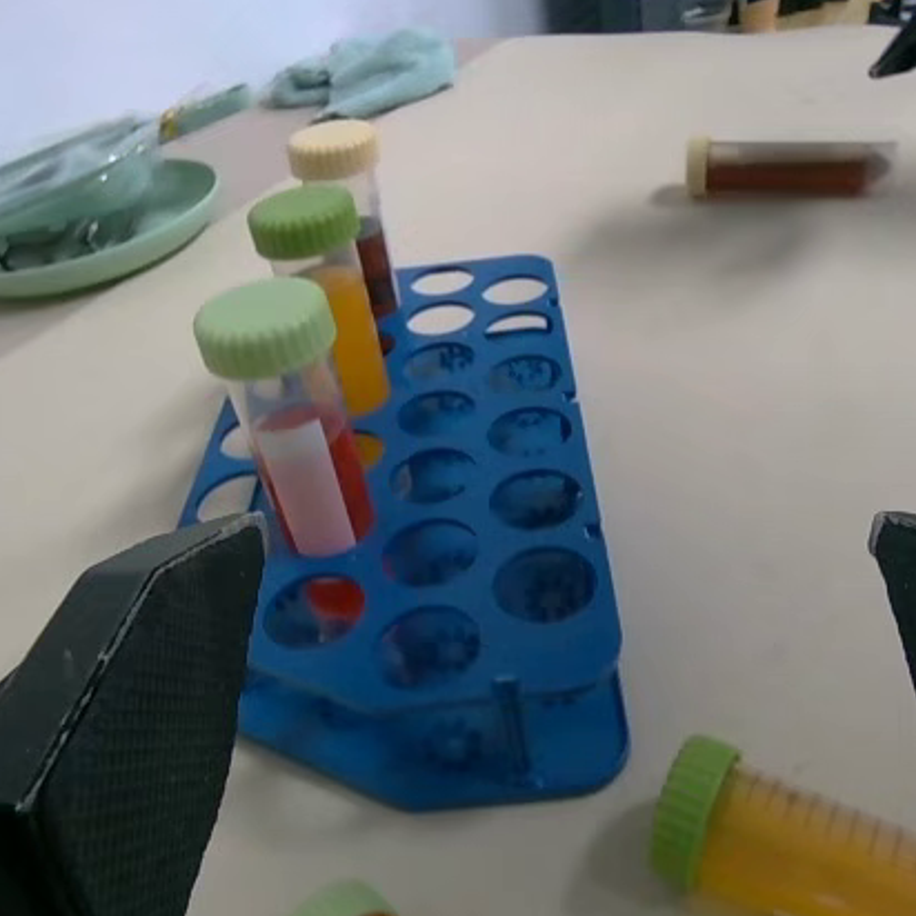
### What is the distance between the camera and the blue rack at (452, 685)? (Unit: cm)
~20.4 centimeters

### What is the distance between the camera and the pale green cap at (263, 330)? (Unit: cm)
~20.9 centimeters

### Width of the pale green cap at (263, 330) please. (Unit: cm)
~3.2 centimeters

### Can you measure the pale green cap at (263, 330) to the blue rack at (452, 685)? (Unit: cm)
~9.5 centimeters

